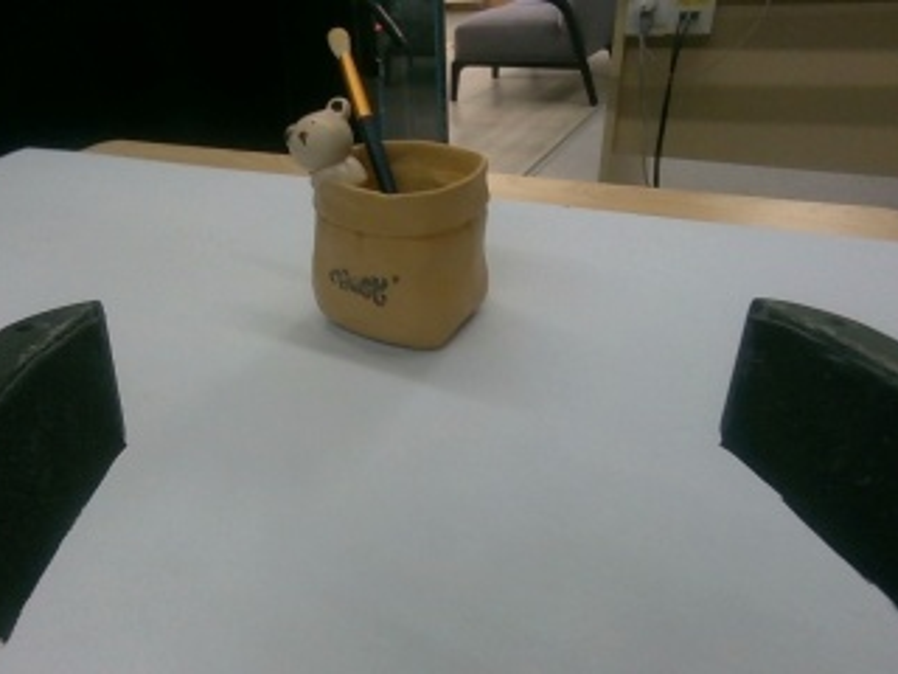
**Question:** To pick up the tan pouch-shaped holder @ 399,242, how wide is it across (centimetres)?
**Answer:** 7.7 centimetres.

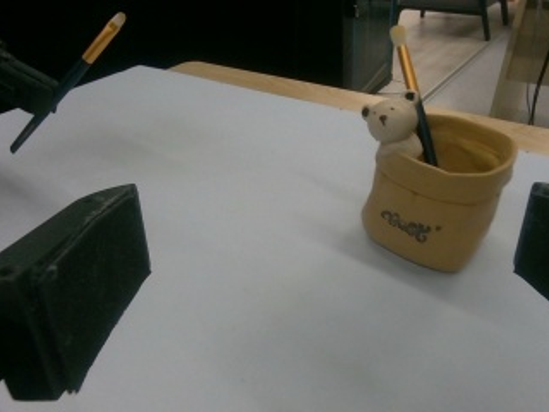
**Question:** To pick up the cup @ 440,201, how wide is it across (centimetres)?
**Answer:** 7.4 centimetres.

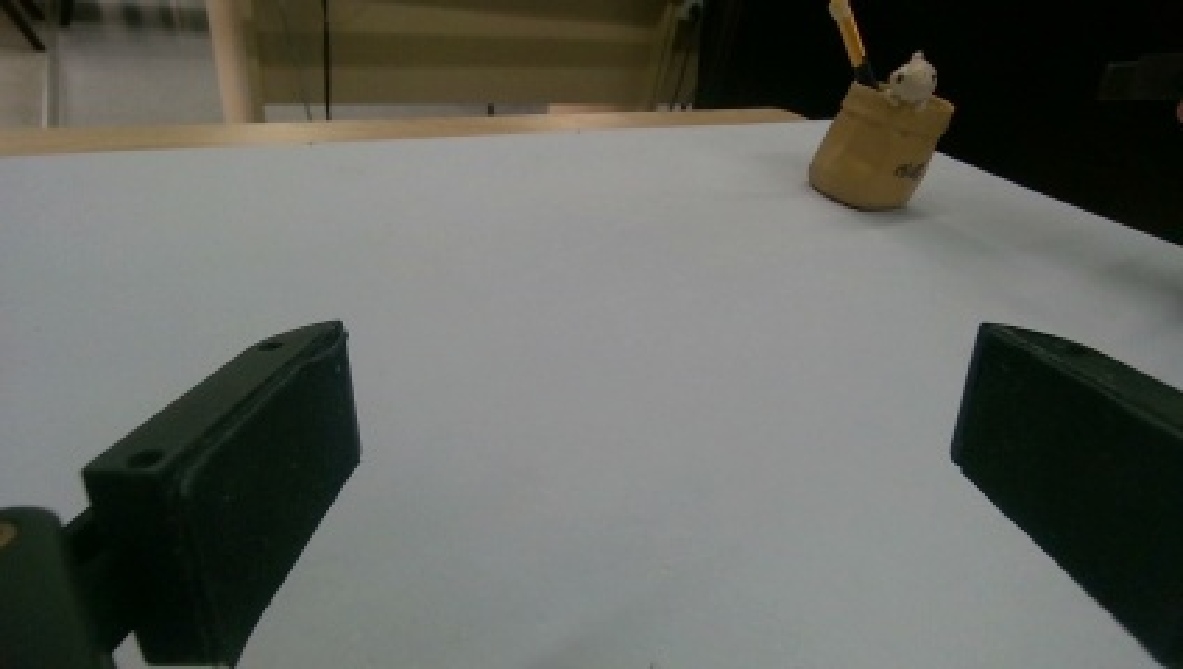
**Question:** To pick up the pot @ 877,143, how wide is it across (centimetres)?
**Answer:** 7.9 centimetres.

